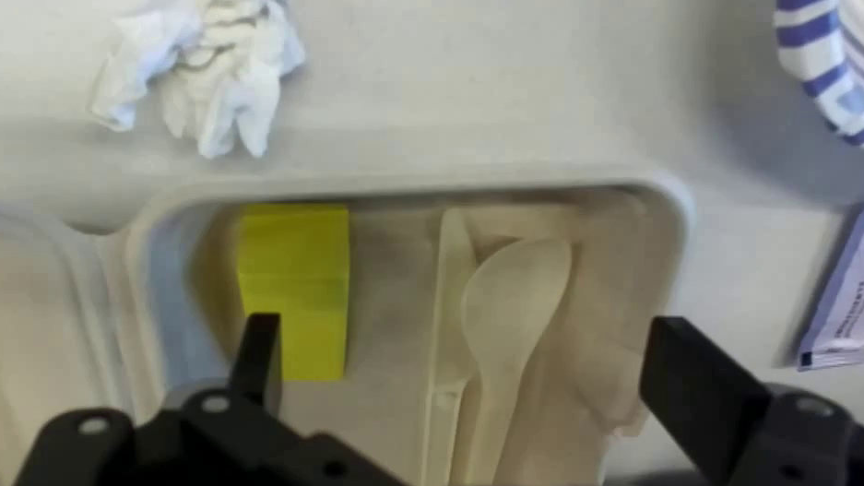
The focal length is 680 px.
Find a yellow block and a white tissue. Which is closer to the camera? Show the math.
Yellow block: at (293, 234), depth ≈ 18.3 cm
White tissue: at (211, 41), depth ≈ 15.3 cm
Comparison: 15.3 < 18.3
Answer: white tissue
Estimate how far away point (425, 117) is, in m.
0.187
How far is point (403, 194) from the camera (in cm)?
17.7
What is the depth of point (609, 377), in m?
0.205
